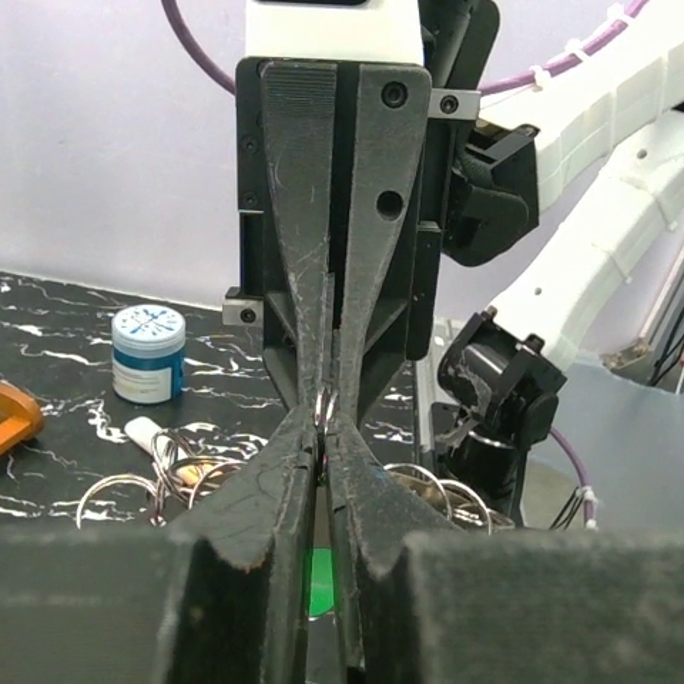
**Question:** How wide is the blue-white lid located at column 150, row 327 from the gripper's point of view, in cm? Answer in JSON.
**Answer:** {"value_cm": 6.1}

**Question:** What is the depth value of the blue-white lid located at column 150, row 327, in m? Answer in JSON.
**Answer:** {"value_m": 0.550}

